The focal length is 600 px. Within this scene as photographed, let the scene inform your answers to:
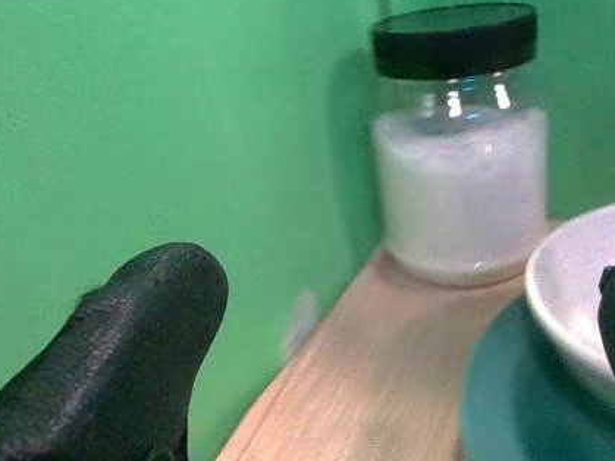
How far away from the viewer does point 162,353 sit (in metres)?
0.08

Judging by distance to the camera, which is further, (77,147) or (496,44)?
(496,44)

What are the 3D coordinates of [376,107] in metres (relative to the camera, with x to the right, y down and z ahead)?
(0.039, -0.068, 0.332)

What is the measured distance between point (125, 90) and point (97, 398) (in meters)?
0.19

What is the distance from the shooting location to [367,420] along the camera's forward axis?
0.892 ft

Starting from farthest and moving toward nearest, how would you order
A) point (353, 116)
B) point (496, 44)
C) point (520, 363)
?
point (353, 116) → point (496, 44) → point (520, 363)

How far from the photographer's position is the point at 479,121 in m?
0.31

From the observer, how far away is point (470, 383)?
24.1cm

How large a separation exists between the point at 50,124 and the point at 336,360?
179 millimetres

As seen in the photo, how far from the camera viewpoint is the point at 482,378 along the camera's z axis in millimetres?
243

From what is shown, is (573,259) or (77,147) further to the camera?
(573,259)

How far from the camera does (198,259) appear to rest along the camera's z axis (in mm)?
93

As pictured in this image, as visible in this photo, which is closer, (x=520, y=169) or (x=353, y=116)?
(x=520, y=169)

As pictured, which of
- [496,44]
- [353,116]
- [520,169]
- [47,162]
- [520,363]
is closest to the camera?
[47,162]

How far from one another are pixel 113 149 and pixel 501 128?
0.20m

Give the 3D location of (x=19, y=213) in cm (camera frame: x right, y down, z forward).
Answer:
(-9.2, -0.5, 20.0)

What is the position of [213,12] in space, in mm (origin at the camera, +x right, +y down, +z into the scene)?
(-42, -97, 271)

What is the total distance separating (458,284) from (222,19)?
0.19 m

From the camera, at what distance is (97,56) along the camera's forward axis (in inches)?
8.72

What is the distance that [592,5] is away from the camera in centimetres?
33.7

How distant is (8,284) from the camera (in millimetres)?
198

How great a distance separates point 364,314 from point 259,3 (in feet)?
0.58

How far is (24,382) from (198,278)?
0.03m
